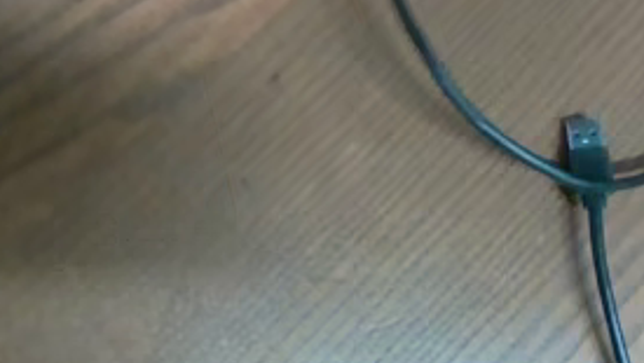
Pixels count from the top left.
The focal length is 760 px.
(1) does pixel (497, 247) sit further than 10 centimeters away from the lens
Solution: Yes.
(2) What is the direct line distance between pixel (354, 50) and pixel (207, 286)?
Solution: Approximately 9.8 centimeters.
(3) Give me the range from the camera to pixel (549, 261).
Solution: Approximately 27.1 centimeters.
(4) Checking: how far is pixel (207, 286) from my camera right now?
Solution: Approximately 25.1 centimeters.
